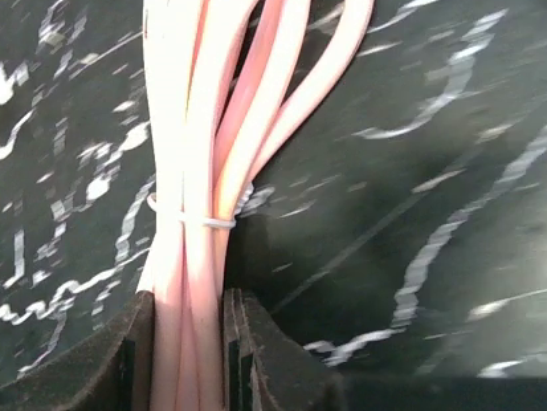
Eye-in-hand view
1. For this image, determine the depth of the spot at pixel (382, 40). Measure in inches.
5.5 inches
2. For this image, determine the depth of the spot at pixel (43, 328). Measure in inches.
7.1 inches
3. For this image, determine the depth of the spot at pixel (537, 265). Measure in inches.
5.0 inches
4. For this image, determine the depth of the spot at pixel (58, 121). Measure in inches.
6.9 inches
5. For this image, determine the depth of the spot at pixel (23, 104). Measure in inches.
7.1 inches
6. For this image, determine the depth of the spot at pixel (58, 64). Measure in inches.
6.9 inches
7. what depth is the spot at pixel (243, 176) at
Measure in inches.
5.3 inches
